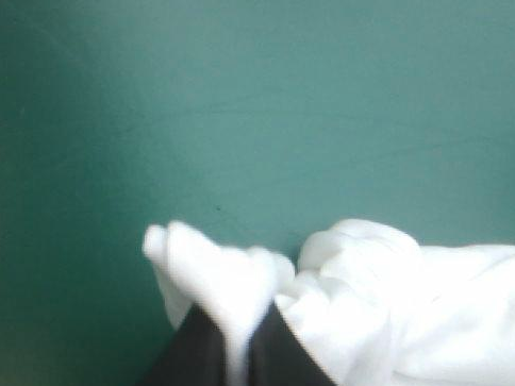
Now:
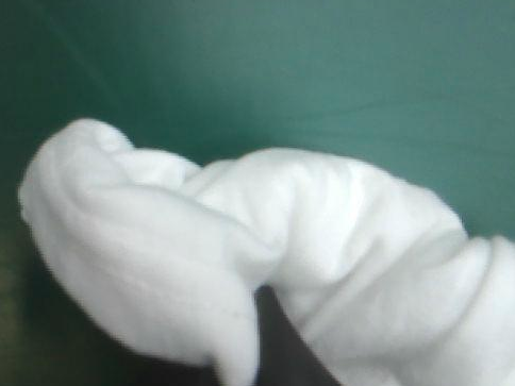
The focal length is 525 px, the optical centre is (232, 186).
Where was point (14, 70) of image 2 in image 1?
[68, 99]
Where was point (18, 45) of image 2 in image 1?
[70, 88]
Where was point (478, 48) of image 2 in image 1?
[286, 71]
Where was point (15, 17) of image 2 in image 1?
[69, 76]
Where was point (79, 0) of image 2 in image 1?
[99, 67]
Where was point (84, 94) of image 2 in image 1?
[102, 106]
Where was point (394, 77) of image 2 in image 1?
[249, 87]
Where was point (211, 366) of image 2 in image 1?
on the gripper
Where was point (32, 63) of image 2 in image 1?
[77, 95]
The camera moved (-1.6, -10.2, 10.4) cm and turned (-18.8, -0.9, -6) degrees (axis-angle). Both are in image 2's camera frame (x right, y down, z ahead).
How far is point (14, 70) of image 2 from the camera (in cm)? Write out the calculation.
In image 1: (68, 99)
Lens distortion: small
Without the rotation = (68, 99) rotated by (18.8, 0.9, 6) degrees = (78, -114)
Parallax in y = -114 - 70 = -184 px
Pixels from centre = -114 - 186 = -300 px
Depth = (focal length * move down - pixels from centre * move ahead) / parallax = (525 * (-10.2) - (-300) * 10.4) / (-184) = (-5355 - (-3120)) / (-184) = -2235 / (-184) = 12.1 cm
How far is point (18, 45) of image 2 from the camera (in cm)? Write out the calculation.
In image 1: (70, 88)
Lens distortion: small
Without the rotation = (70, 88) rotated by (18.8, 0.9, 6) degrees = (80, -128)
Parallax in y = -128 - 45 = -173 px
Pixels from centre = -128 - 186 = -314 px
Depth = (focal length * move down - pixels from centre * move ahead) / parallax = (525 * (-10.2) - (-314) * 10.4) / (-173) = (-5355 - (-3265.6)) / (-173) = -2089.4 / (-173) = 12.1 cm
